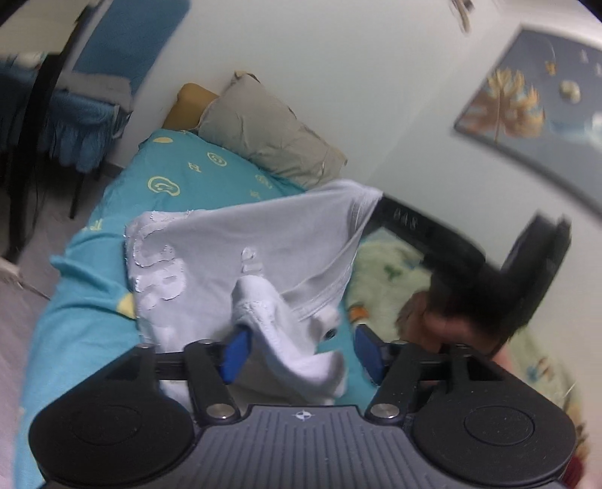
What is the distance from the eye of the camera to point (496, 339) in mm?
161

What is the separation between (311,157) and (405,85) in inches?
29.53

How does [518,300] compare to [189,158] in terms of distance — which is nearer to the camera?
[518,300]

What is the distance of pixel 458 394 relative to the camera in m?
0.06

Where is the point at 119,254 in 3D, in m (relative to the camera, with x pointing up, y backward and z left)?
(0.011, -0.305, 0.236)

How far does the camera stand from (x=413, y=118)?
1.38 metres

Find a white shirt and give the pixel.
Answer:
[233, 241]

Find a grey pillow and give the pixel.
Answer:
(263,132)

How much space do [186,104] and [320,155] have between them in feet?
2.00

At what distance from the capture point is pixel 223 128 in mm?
948

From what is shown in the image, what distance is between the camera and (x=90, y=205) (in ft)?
2.75

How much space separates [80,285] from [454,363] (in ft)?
1.09

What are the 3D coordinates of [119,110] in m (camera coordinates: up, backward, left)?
(0.484, -0.650, 0.584)

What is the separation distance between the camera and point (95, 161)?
0.67 metres

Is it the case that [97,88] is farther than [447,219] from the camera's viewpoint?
No

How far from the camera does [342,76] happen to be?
113.4cm

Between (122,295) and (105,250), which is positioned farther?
(105,250)

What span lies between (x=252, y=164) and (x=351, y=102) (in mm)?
640

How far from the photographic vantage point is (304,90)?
1128mm

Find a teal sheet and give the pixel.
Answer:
[177,177]
